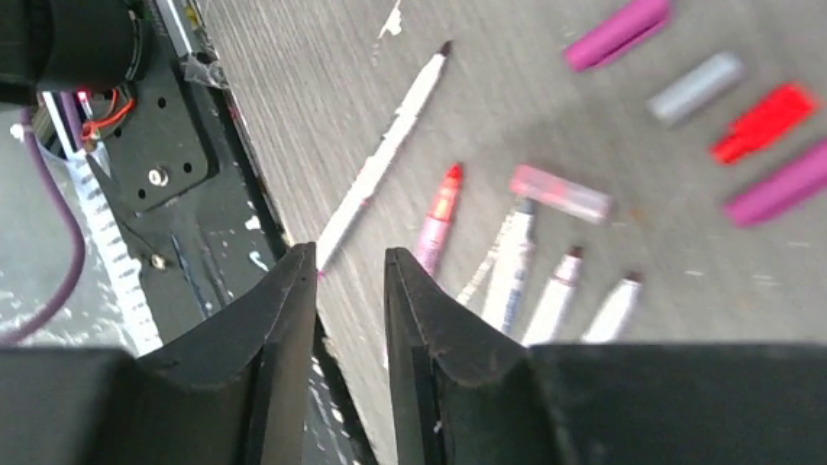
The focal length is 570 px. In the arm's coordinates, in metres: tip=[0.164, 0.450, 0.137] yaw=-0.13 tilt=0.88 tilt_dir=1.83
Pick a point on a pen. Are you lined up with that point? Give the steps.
Pen: pixel (409, 110)
Spot straight below the gripper: (465, 207)
Error right in the picture ≈ -0.026 m
Error up in the picture ≈ 0.044 m
Picture right, in the arm's axes = (cos(yaw), sin(yaw)) = (cos(-0.13), sin(-0.13)) = (0.992, -0.130)
Picture up, in the arm's axes = (-sin(yaw), cos(yaw)) = (0.130, 0.992)
Move = error right * picture right + error up * picture up = -0.026 * (0.992, -0.130) + 0.044 * (0.130, 0.992) = (-0.020, 0.047) m
New position = tip + move = (0.164, 0.450) + (-0.020, 0.047) = (0.144, 0.497) m
Distance to move = sqrt((-0.020)^2 + 0.047^2) = 0.051 m
Lined up (within 0.02 m)? 0.051 >= 0.02, so no
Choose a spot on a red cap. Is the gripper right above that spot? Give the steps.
Red cap: pixel (788, 103)
Spot straight below the gripper: (465, 207)
Error right in the picture ≈ 0.117 m
Error up in the picture ≈ 0.044 m
Picture right, in the arm's axes = (cos(yaw), sin(yaw)) = (cos(-0.13), sin(-0.13)) = (0.992, -0.130)
Picture up, in the arm's axes = (-sin(yaw), cos(yaw)) = (0.130, 0.992)
Move = error right * picture right + error up * picture up = 0.117 * (0.992, -0.130) + 0.044 * (0.130, 0.992) = (0.122, 0.028) m
New position = tip + move = (0.164, 0.450) + (0.122, 0.028) = (0.286, 0.478) m
Distance to move = sqrt(0.122^2 + 0.028^2) = 0.125 m
Lined up (within 0.02 m)? 0.125 >= 0.02, so no
